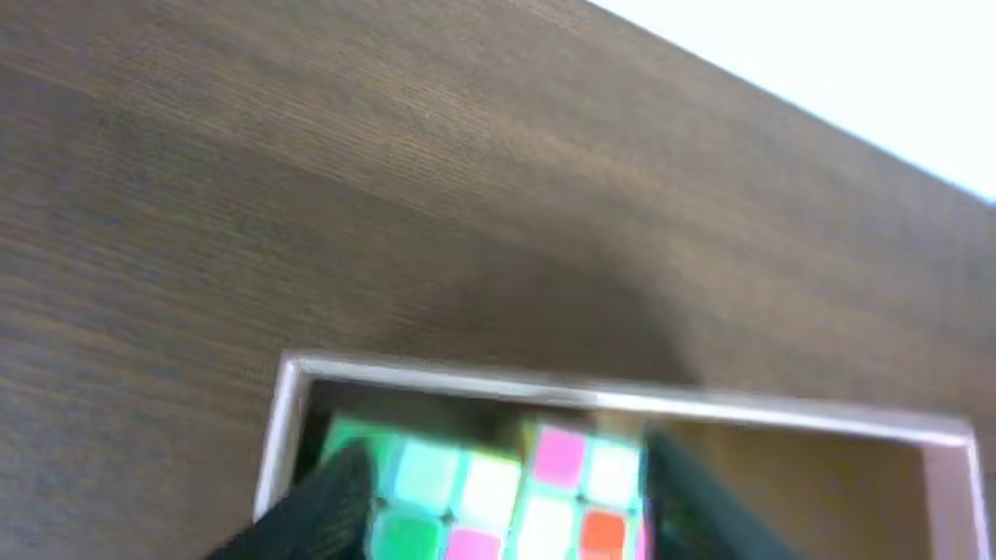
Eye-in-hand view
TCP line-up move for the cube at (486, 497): 0.2 cm left, then 4.7 cm down.
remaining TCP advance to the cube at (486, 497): 3.4 cm.
